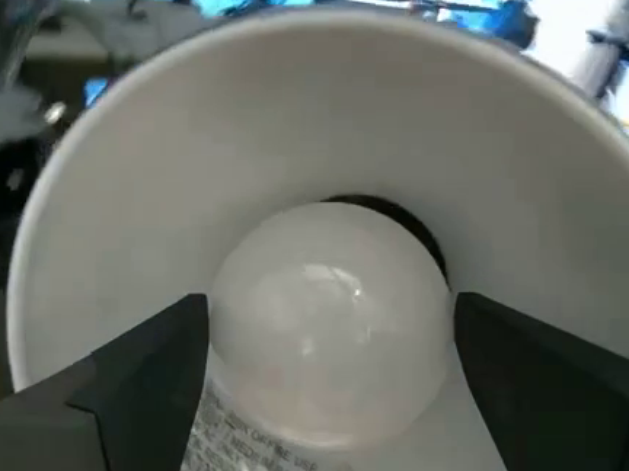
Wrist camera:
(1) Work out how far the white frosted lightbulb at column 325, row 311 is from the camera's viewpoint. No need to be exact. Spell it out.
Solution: one hundred four millimetres
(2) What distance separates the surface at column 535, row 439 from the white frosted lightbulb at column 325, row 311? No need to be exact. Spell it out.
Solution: forty-five millimetres
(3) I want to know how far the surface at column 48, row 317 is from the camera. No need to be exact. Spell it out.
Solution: one hundred three millimetres
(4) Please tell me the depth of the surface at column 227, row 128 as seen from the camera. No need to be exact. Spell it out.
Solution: one hundred eight millimetres
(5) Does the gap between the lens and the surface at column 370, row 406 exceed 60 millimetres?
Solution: yes
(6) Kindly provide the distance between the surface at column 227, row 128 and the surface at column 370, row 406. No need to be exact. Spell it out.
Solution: seventy-one millimetres
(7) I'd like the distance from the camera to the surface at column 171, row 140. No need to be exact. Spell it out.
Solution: one hundred four millimetres
